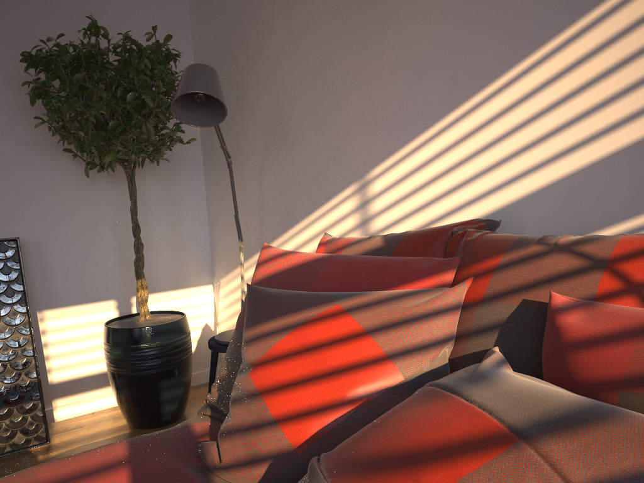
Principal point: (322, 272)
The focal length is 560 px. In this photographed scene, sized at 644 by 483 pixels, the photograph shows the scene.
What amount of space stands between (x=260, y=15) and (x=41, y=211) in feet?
4.94

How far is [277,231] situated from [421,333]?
5.43 ft

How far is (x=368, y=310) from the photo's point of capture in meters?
1.33

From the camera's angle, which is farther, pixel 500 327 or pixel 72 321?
pixel 72 321

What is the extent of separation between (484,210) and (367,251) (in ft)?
1.28

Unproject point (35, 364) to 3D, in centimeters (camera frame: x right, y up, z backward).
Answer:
(-140, -45, -273)

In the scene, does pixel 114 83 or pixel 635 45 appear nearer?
pixel 635 45

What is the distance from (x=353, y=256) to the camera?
5.31 ft

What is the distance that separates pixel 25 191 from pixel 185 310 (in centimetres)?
109

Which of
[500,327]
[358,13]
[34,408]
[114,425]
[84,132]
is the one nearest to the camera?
[500,327]

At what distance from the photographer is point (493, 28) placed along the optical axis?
165 centimetres

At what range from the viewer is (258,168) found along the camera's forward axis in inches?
113

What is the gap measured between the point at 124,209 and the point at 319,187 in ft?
4.29

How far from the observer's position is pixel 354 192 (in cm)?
227

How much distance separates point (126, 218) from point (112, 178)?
229mm

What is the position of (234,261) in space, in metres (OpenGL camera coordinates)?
(-0.51, 0.06, -3.23)

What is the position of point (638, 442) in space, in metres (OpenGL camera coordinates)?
(0.37, -0.20, -0.65)

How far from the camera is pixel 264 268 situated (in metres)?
1.78

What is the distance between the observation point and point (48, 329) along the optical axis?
297 cm

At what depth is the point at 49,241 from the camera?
2944mm

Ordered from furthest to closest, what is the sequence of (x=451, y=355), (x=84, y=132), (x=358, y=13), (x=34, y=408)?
(x=34, y=408) > (x=84, y=132) > (x=358, y=13) > (x=451, y=355)

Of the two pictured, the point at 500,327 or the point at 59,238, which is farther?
the point at 59,238

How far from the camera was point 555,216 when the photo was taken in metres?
1.56
